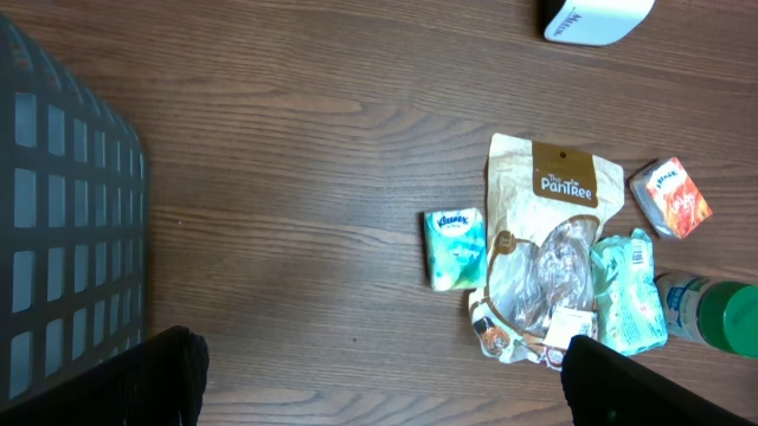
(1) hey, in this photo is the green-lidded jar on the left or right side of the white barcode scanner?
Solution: right
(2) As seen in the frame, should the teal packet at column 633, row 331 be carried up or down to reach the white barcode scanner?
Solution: up
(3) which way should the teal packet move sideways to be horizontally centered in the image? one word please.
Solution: left
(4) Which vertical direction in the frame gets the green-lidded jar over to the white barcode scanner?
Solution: up
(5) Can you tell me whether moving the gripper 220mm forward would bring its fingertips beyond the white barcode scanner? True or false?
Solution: False
